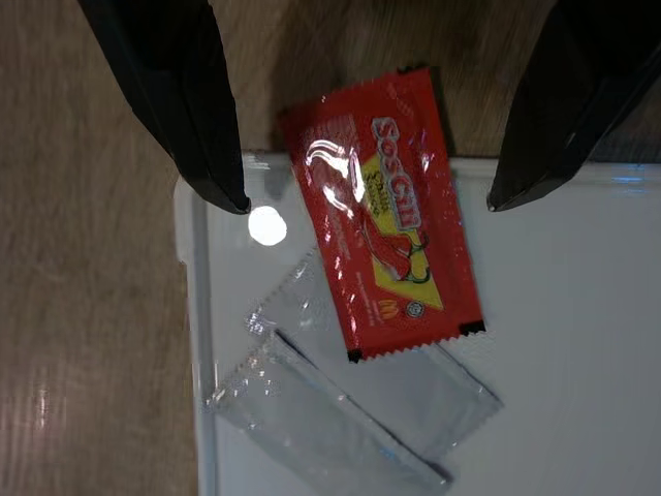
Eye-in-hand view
Operator: Of the spot at (186,405) and the spot at (98,72), which sits deeper in the scene? Answer in a sentence.
Robot: Between the spot at (98,72) and the spot at (186,405), the one that lies farther from the camera is the spot at (186,405).
Operator: Tell me: the spot at (523,120) or the spot at (354,434), which is nearer the camera? Answer in a sentence.
Robot: Of the spot at (523,120) and the spot at (354,434), the camera is closer to the spot at (523,120).
Operator: Taking the spot at (380,259) as the reference, how far behind it is the spot at (166,481) in depth? Answer in a sentence.
Robot: Depth-wise, the spot at (166,481) exceeds the spot at (380,259) by 0.048 meters.
Operator: Depth to the spot at (351,190), please. Answer in a sentence.
Robot: Along the camera's viewing axis, the spot at (351,190) is 0.119 meters out.
